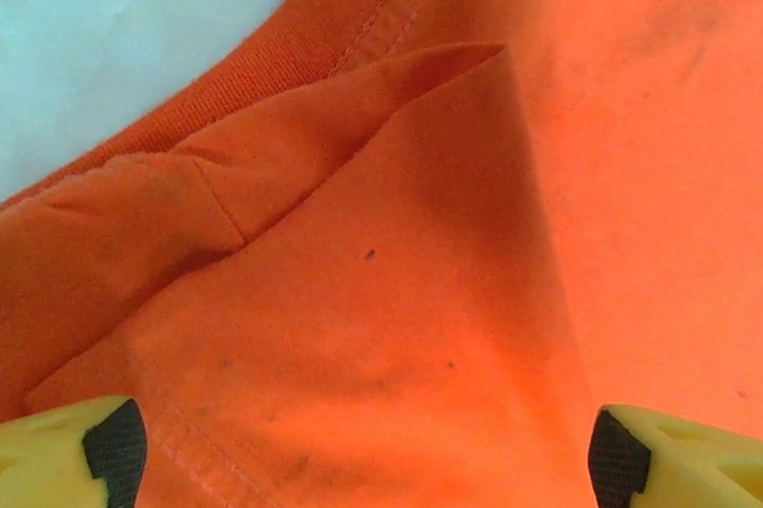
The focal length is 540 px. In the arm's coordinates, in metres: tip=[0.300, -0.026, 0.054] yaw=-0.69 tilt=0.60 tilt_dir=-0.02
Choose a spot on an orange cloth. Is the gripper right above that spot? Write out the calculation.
Orange cloth: at (319, 261)
Going straight down, the gripper lands at: (295, 366)
Offset right in the picture: about 0.007 m
Offset up in the picture: about 0.023 m
Picture right, in the arm's axes = (cos(yaw), sin(yaw)) = (cos(-0.69), sin(-0.69)) = (0.771, -0.637)
Picture up, in the arm's axes = (-sin(yaw), cos(yaw)) = (0.637, 0.771)
Move = offset right * picture right + offset up * picture up = 0.007 * (0.771, -0.637) + 0.023 * (0.637, 0.771) = (0.020, 0.013) m
Target = tip + move = (0.300, -0.026) + (0.020, 0.013) = (0.320, -0.013) m
Length of the move = sqrt(0.020^2 + 0.013^2) = 0.024 m
Lined up (within 0.02 m)? 0.024 >= 0.02, so no
